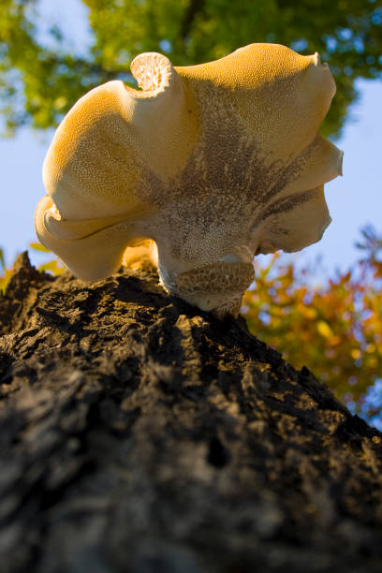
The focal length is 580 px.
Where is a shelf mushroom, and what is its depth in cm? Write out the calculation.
Position in the image: (192, 170)
Endpoints: (37, 227), (327, 111)
Size in pixels = √((327 − 37)² + (227 − 111)²) = 312 px
Physical size ≈ 17.0 cm
Depth = focal length × physical size / size in pixels = 580 × 17.0 / 312 = 31.6 cm
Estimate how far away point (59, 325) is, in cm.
31.1
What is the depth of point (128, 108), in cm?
29.1
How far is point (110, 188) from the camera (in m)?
0.313
